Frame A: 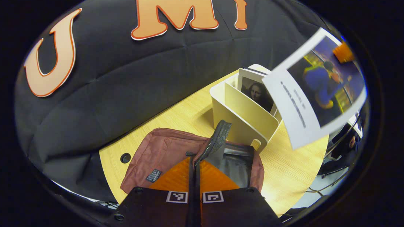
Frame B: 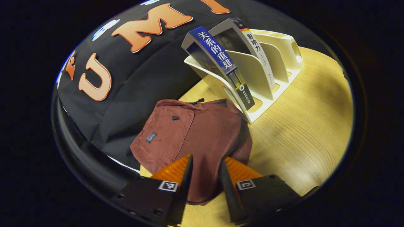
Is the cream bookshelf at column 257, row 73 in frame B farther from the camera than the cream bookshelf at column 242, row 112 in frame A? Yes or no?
no
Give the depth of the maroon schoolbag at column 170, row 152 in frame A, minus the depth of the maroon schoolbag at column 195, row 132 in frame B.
6.7 centimeters
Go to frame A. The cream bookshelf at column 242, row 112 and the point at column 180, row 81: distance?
around 29.6 centimeters
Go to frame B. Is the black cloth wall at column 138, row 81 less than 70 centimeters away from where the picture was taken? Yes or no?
yes
